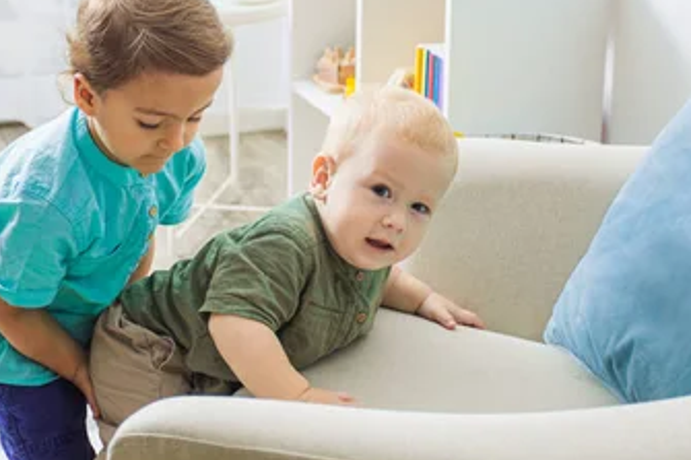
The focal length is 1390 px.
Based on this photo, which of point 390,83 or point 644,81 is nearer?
point 390,83

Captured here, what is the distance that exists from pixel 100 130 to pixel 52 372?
1.03 feet

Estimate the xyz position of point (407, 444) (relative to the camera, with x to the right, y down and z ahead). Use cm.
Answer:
(5, 18, 121)

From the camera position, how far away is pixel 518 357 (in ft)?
5.80

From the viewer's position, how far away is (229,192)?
12.1 ft

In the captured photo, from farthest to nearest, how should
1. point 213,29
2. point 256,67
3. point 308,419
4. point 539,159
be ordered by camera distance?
1. point 256,67
2. point 539,159
3. point 213,29
4. point 308,419

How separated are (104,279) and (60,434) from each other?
20cm

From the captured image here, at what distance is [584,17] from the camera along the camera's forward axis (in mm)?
2547

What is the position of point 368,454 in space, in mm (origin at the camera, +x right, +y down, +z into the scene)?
(19, 192, 1205)

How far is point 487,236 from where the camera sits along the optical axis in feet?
6.31

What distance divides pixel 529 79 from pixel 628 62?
0.18 metres

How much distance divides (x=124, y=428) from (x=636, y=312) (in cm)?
66

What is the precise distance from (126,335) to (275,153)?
2454mm

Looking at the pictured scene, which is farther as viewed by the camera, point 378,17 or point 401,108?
point 378,17

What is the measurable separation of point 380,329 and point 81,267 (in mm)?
418

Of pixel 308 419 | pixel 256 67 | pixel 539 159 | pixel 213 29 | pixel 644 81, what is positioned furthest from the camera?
pixel 256 67

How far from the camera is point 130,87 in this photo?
1483mm

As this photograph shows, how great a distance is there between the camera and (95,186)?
5.09 feet

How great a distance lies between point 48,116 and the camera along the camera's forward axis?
4097 millimetres

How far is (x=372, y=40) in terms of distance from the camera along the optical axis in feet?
9.48

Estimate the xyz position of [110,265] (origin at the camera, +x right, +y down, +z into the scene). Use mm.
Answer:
(-280, 42, 1655)

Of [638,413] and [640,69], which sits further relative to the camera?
[640,69]

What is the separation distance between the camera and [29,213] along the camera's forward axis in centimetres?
149
